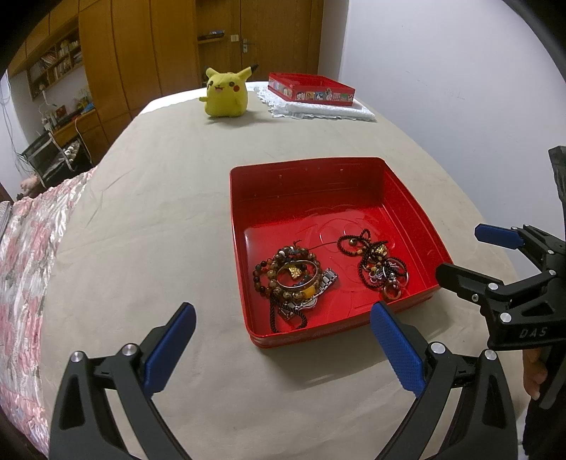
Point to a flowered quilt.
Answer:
(21, 255)

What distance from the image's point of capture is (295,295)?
225 millimetres

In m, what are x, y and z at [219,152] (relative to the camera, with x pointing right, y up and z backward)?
(-0.137, 0.190, -0.424)

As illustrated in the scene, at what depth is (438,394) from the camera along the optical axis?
0.038 m

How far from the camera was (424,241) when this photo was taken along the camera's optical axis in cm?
25.5

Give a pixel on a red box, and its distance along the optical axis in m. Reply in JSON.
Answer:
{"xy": [311, 87], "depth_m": 0.536}

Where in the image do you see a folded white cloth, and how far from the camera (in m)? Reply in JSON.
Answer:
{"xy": [325, 111], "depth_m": 0.554}

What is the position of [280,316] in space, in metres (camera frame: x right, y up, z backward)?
(-0.002, -0.085, -0.234)

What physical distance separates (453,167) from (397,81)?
701mm

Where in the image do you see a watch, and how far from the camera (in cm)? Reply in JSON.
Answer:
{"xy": [328, 279], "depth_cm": 25.5}

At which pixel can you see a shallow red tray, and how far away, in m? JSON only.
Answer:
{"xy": [308, 184], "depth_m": 0.332}

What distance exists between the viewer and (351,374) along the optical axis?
7.65 inches

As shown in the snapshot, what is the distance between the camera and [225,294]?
0.808ft

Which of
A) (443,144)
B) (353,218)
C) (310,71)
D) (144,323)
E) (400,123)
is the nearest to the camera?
(144,323)

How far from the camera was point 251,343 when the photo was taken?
8.45 inches

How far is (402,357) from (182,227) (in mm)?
314

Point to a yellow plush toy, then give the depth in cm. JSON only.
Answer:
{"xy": [226, 92], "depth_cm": 46.1}

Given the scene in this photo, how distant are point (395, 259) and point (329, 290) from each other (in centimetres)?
11.2

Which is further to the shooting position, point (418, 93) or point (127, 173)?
point (418, 93)

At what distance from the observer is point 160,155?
42.5cm

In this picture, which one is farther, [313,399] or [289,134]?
[289,134]

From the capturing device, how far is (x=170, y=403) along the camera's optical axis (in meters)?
0.162

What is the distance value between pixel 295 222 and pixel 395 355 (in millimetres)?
255
